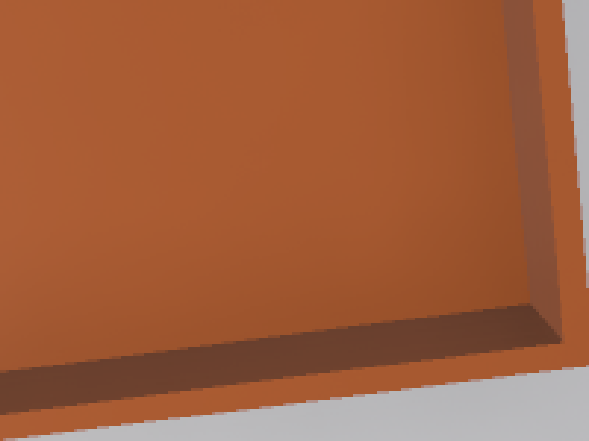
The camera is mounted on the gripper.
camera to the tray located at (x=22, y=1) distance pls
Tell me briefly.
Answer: It's roughly 33.6 cm from the lens.
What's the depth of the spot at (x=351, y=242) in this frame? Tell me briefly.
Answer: 36.2 cm.
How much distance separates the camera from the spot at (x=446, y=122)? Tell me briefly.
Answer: Estimated at 35.6 cm.
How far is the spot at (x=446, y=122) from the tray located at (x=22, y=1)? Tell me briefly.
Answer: Roughly 11.4 cm in a straight line.
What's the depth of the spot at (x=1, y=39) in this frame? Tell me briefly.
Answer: Around 33.8 cm.
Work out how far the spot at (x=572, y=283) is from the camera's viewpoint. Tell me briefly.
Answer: Somewhere near 34.0 cm.
